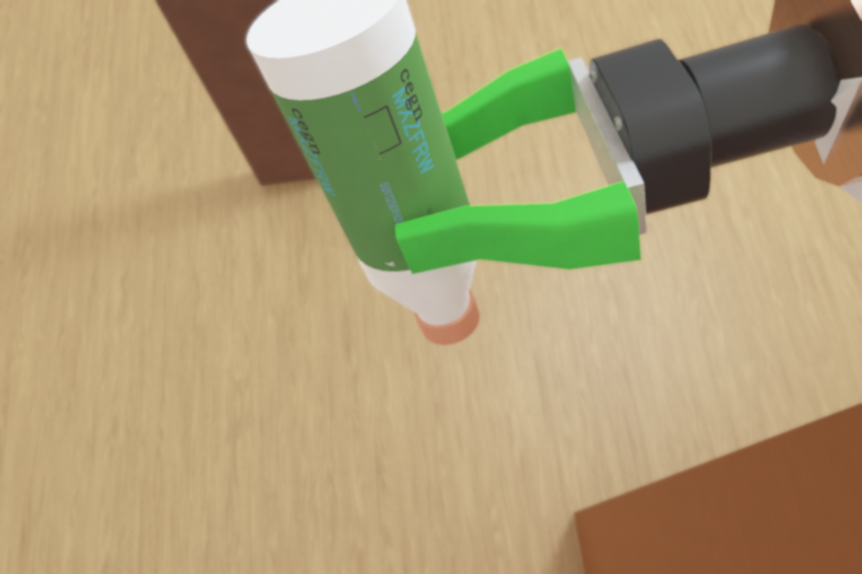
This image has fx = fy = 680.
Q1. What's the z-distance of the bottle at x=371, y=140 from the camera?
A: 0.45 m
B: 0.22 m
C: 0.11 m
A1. B

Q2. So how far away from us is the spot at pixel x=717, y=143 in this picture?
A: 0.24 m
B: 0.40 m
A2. A

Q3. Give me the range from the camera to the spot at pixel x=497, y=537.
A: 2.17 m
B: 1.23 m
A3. B

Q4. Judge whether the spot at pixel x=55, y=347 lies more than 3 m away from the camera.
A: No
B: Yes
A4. A

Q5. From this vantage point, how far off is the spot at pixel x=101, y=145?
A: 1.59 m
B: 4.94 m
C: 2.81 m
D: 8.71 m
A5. A

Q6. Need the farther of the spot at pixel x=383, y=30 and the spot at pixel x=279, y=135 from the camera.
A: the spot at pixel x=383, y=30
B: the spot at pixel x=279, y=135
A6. B

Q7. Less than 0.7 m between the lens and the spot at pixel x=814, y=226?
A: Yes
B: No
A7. B

